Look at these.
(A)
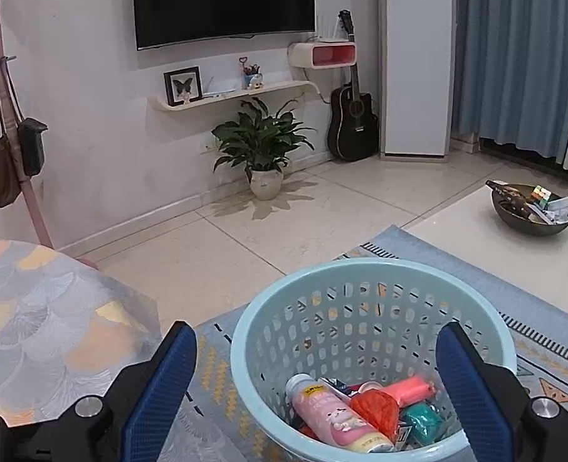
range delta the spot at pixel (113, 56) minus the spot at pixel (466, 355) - 141.8 cm
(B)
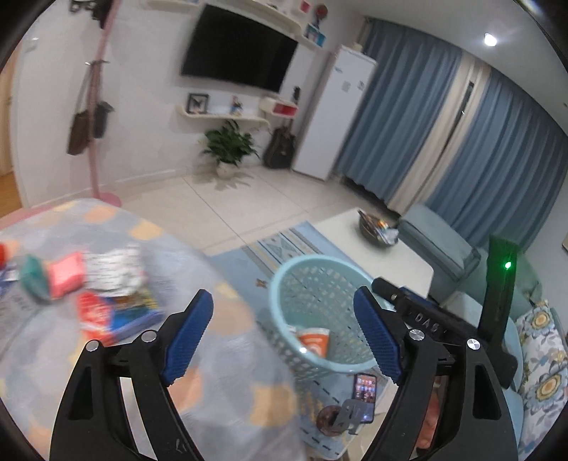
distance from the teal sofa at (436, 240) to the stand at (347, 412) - 154.6 cm
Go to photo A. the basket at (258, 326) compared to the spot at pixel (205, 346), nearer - The basket at (258, 326)
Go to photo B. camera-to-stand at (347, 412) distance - 35.2 cm
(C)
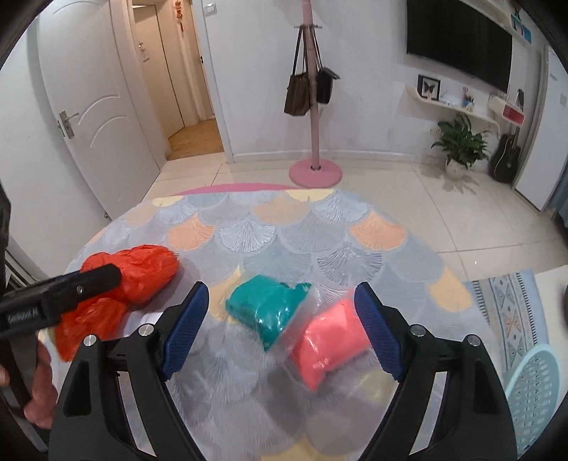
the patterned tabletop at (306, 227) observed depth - 20.7 cm
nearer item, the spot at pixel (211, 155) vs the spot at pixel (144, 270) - The spot at pixel (144, 270)
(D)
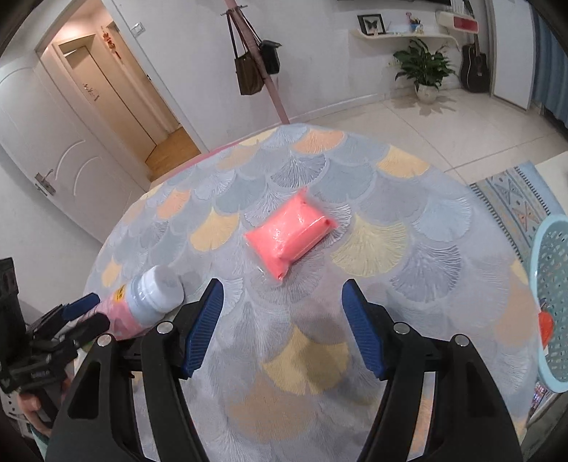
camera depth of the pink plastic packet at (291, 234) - 15.6 cm
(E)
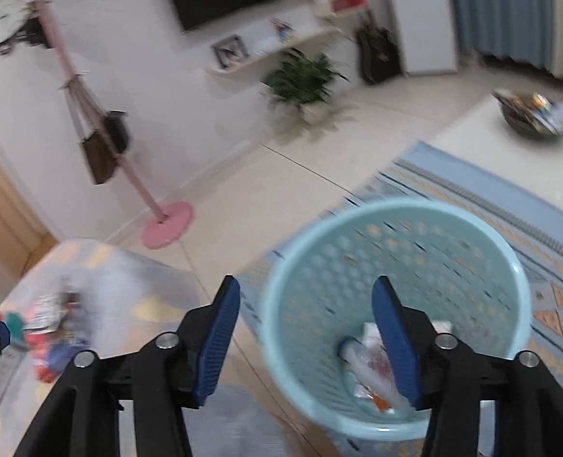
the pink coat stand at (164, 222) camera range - 165.1 cm
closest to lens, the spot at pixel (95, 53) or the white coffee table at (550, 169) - The white coffee table at (550, 169)
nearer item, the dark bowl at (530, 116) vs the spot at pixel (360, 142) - The dark bowl at (530, 116)
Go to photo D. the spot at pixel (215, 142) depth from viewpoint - 159.8 cm
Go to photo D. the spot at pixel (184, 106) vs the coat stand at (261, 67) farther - The spot at pixel (184, 106)
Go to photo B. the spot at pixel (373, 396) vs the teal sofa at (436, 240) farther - The teal sofa at (436, 240)
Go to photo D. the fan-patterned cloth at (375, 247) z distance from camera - 14.7 cm
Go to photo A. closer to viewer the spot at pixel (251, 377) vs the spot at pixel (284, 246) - The spot at pixel (251, 377)
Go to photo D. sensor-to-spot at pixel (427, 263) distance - 12.7 cm
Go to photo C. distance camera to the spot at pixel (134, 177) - 143.7 cm
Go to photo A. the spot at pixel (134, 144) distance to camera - 174.1 cm
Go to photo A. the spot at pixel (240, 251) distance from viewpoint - 168.0 cm
